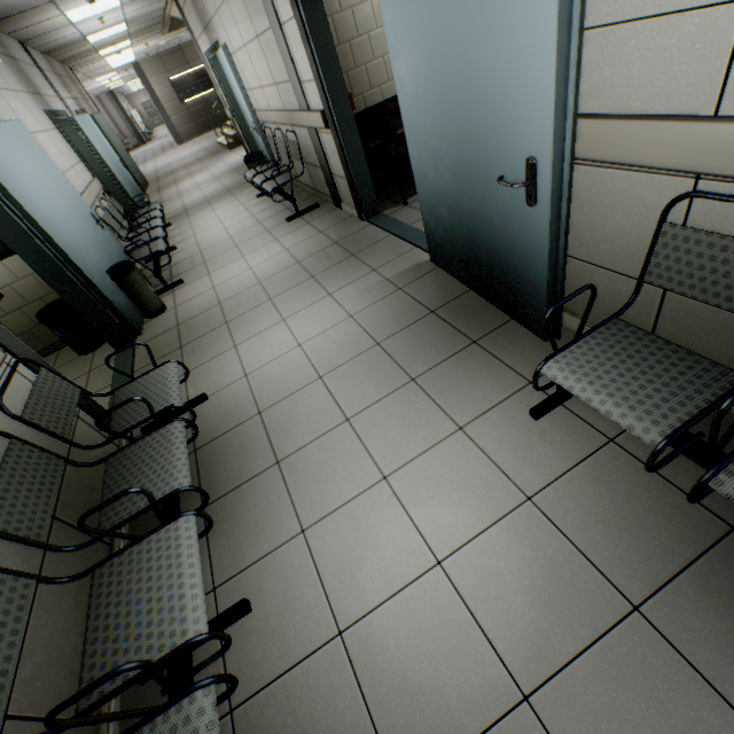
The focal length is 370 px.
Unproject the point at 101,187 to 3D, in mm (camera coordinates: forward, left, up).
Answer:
(6316, 4570, 3089)

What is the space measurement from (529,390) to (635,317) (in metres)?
0.63

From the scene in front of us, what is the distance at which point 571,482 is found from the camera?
5.49ft

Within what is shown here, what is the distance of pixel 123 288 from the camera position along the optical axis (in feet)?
13.3

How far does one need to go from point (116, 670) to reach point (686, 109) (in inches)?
99.5

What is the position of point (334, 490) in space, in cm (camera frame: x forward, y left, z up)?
(201, 18, -67)

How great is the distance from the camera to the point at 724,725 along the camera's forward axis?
108cm

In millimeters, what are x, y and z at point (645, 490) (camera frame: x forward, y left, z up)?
(1562, -1184, -525)

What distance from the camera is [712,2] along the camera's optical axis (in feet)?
3.58

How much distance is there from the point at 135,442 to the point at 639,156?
2736 millimetres

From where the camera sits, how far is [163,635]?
1.27 meters

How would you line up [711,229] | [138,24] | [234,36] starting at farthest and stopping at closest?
[138,24], [234,36], [711,229]

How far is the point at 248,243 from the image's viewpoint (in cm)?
520

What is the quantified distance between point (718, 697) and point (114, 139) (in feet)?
47.4

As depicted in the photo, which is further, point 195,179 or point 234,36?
point 195,179

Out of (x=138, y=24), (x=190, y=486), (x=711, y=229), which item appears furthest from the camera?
(x=138, y=24)

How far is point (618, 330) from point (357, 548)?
1.55m

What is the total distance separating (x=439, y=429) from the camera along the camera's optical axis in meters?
2.08

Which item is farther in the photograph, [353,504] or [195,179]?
[195,179]

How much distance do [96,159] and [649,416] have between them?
1011 centimetres

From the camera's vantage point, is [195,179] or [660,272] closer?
[660,272]

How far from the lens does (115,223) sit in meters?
5.63

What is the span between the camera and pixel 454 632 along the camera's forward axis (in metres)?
1.42
